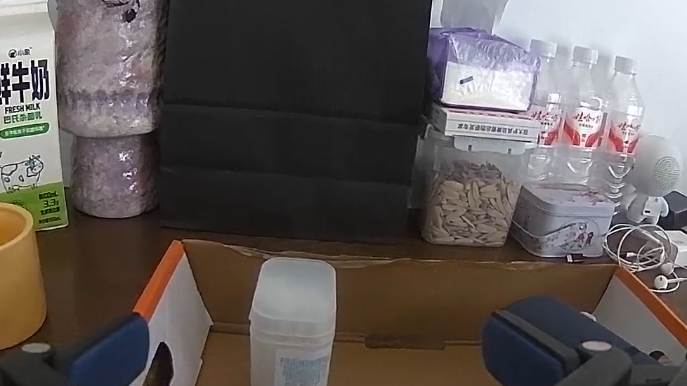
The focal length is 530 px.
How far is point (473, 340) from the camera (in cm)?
37.1
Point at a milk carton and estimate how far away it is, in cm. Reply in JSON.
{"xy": [17, 27], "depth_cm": 42.5}
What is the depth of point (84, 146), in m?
0.518
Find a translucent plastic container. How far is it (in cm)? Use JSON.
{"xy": [294, 293], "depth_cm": 27.0}
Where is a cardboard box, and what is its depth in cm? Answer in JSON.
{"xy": [408, 318], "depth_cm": 36.4}
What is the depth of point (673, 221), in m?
0.611
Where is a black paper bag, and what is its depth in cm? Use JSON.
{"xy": [298, 21], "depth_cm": 48.4}
